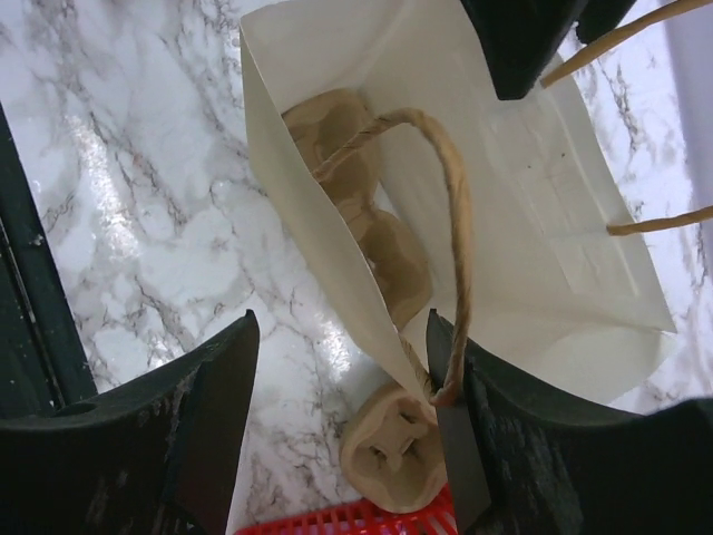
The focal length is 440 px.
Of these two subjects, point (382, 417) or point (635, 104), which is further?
point (635, 104)

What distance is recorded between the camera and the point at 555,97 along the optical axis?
7.80 inches

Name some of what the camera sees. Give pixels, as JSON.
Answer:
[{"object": "rope handle", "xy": [457, 223]}]

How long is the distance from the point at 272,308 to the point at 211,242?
0.282 ft

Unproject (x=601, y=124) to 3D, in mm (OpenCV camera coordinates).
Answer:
(283, -170, 507)

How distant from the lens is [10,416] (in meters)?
0.381

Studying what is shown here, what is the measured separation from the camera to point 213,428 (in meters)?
0.101

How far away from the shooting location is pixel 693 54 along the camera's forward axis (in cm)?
51.2

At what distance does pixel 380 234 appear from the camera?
16.19 inches

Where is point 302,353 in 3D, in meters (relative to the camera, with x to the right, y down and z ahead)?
(-0.057, 0.084, 0.438)

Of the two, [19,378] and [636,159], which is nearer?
[19,378]

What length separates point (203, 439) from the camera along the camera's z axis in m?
0.094

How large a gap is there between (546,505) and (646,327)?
204mm

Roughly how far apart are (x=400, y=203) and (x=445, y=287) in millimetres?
93

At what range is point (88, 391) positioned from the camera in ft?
1.302

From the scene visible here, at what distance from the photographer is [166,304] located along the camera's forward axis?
408mm

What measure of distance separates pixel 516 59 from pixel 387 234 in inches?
10.17

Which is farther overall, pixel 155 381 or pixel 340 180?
pixel 340 180
